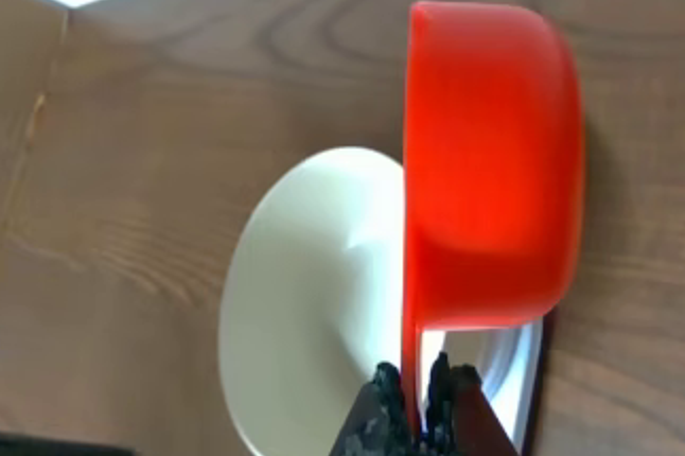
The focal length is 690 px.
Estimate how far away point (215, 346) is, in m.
0.569
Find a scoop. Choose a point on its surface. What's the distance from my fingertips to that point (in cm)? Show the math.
Where the fingertips would meet: pixel (399, 437), depth ≈ 9.5 cm
Scoop: pixel (495, 149), depth ≈ 9.2 cm
Ahead = object depth - fingertip depth = 9.2 - 9.5 = -0.3 cm
Right of the fingertips ≈ 1.3 cm
Down from the fingertips ≈ -4.0 cm
Straight-line distance = sqrt(ahead^2 + right^2 + down^2) = sqrt((-0.3)^2 + 1.3^2 + (-4.0)^2) = 4.2 cm
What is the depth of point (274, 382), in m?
0.394
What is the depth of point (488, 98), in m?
0.094
